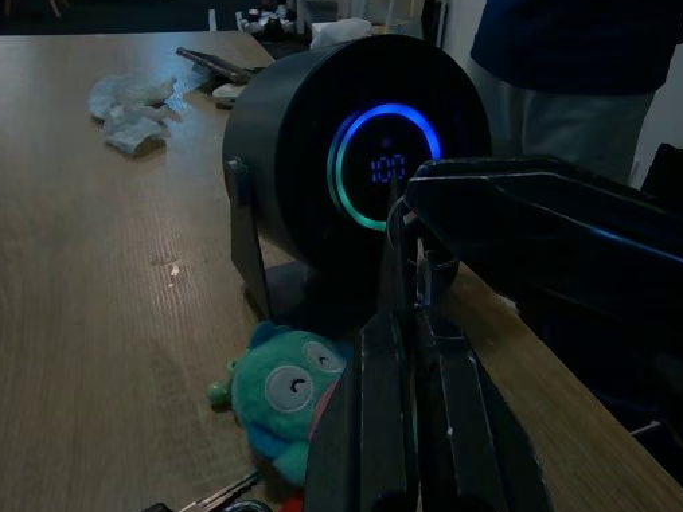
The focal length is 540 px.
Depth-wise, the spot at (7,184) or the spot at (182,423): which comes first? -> The spot at (182,423).
